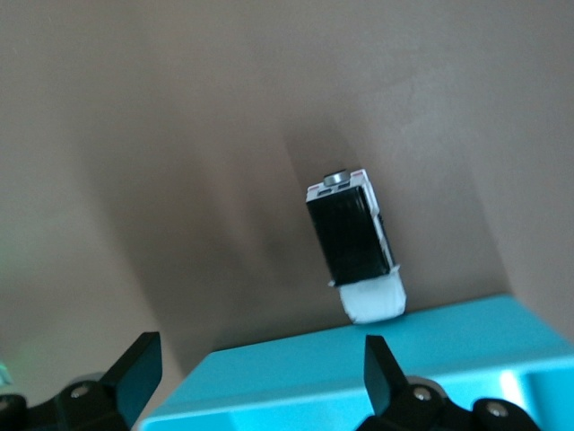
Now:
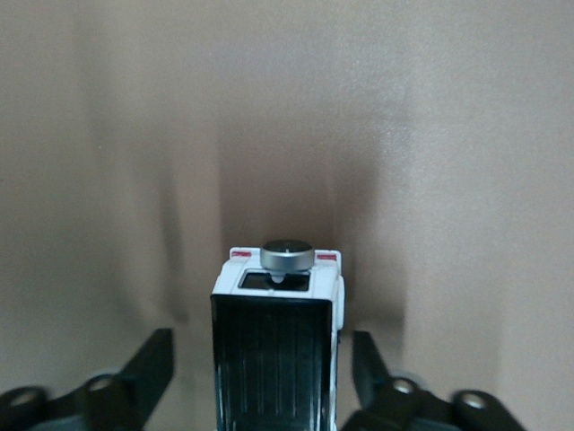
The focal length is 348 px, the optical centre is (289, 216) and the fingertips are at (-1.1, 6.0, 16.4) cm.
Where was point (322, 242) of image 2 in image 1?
[354, 169]
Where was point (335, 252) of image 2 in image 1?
[361, 170]
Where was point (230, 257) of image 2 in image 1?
[308, 191]
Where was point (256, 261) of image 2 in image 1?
[322, 186]
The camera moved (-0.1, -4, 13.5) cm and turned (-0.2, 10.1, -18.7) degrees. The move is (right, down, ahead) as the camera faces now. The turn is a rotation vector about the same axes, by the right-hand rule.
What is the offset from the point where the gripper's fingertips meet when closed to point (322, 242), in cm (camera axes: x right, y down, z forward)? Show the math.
In image 1: (354, 169)
Lens distortion: small
Without the rotation = (354, 169) rotated by (0.2, -10.1, 18.7) degrees = (305, 182)
Shift in y = 182 - 242 = -60 px
Pixels from centre = 182 - 216 = -34 px
Depth = (focal length · move down - pixels from centre · move ahead) / shift = (348 · (-4) - (-34) · 13.5) / (-60) = (-1392 - (-459)) / (-60) = -933 / (-60) = 15.6 cm
Right of the camera = (x - centre x) · depth / focal length = (322 - 289) · 15.6 / 348 = 1.5 cm
Down from the camera = (y - centre y) · depth / focal length = (242 - 216) · 15.6 / 348 = 1.2 cm
Offset = (right, down, depth) - fingertips = (1.5, 1.2, 15.6) - (-1.1, 6.0, 16.4) = (2.6, -4.8, -0.8) cm
Is that point where the fingertips would close? no
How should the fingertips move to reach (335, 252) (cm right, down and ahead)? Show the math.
In image 1: (361, 170)
Lens distortion: small
Without the rotation = (361, 170) rotated by (0.2, -10.1, 18.7) degrees = (311, 185)
Shift in y = 185 - 252 = -67 px
Pixels from centre = 185 - 216 = -31 px
Depth = (focal length · move down - pixels from centre · move ahead) / shift = (348 · (-4) - (-31) · 13.5) / (-67) = (-1392 - (-418.5)) / (-67) = -973.5 / (-67) = 14.5 cm
Right of the camera = (x - centre x) · depth / focal length = (335 - 289) · 14.5 / 348 = 1.9 cm
Down from the camera = (y - centre y) · depth / focal length = (252 - 216) · 14.5 / 348 = 1.5 cm
Offset = (right, down, depth) - fingertips = (1.9, 1.5, 14.5) - (-1.1, 6.0, 16.4) = (3.0, -4.5, -1.9) cm
Is that point where the fingertips would close? no
